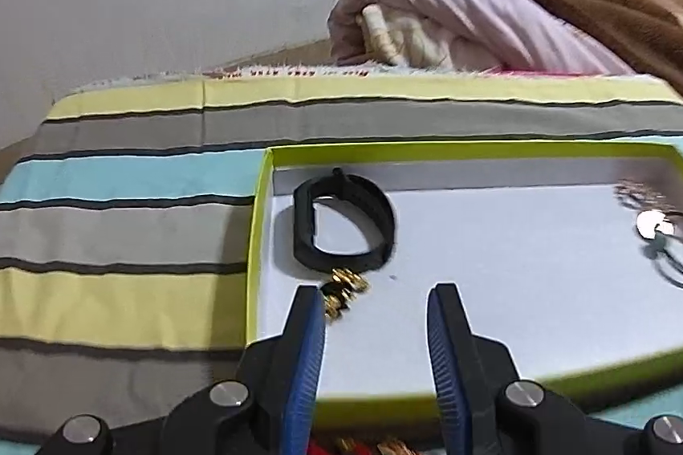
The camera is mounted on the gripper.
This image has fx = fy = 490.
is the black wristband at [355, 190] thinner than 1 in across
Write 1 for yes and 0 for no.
0
